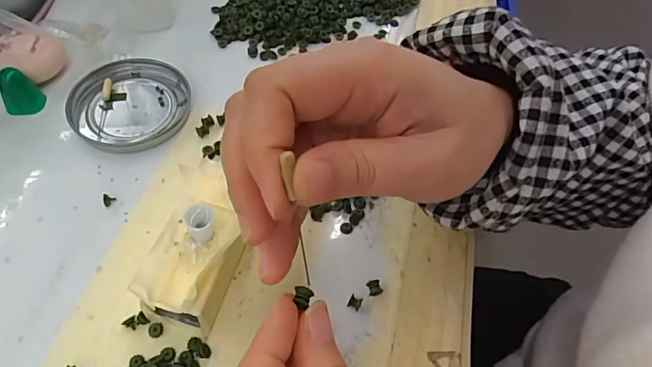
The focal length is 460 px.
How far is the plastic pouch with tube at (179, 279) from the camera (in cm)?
22.6
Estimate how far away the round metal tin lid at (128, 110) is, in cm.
31.4
